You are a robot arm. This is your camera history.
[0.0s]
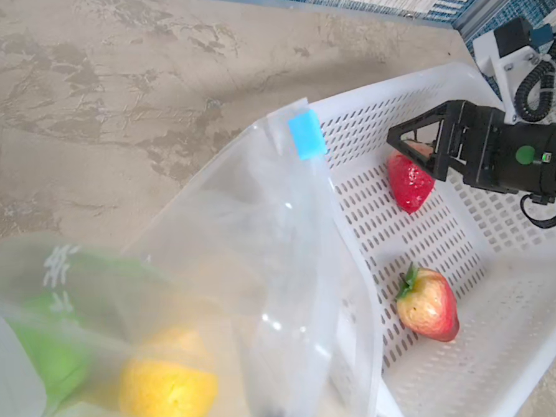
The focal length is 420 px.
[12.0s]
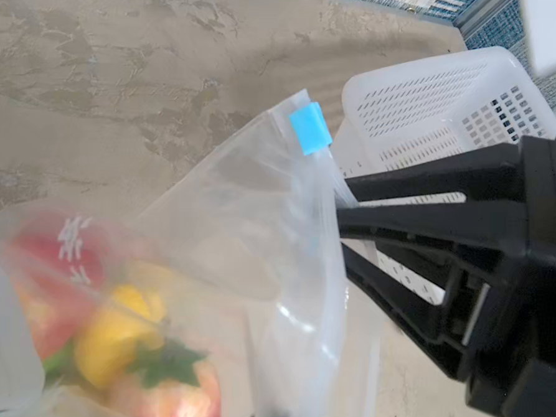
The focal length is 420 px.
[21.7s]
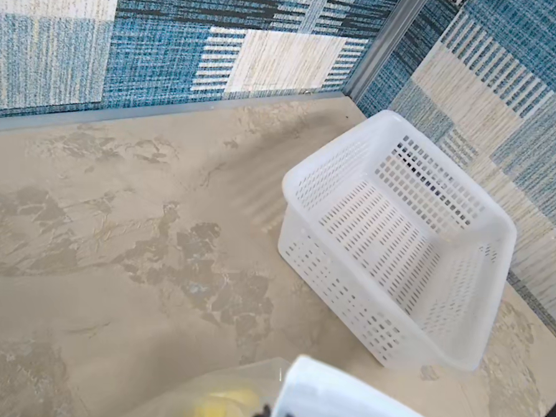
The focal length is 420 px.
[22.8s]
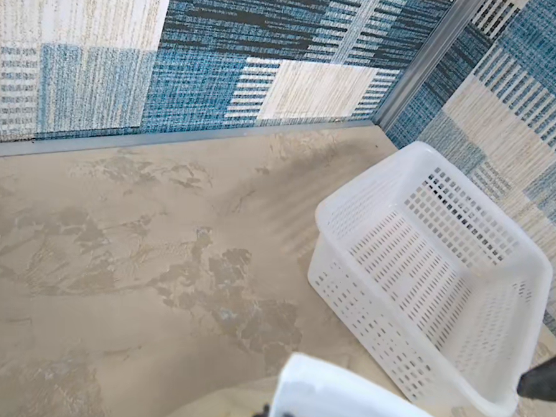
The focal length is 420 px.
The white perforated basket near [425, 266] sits 26 in from the camera.
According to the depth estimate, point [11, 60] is 17 in from the camera.
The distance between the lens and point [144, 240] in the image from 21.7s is 18 in.
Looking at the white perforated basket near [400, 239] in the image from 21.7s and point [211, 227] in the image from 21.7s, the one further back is the white perforated basket near [400, 239] in the image from 21.7s.
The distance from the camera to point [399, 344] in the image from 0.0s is 16 in.
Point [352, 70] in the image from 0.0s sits 22 in from the camera.
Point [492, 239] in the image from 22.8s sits 26 in from the camera.
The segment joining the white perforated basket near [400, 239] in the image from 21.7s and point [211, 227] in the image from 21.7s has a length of 12 in.
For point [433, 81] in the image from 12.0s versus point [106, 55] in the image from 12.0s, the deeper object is point [433, 81] in the image from 12.0s.
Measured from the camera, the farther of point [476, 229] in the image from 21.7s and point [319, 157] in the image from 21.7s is point [476, 229] in the image from 21.7s.
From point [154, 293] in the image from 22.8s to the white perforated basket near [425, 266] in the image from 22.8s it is 17 in.
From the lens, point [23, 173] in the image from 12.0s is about 12 in away.
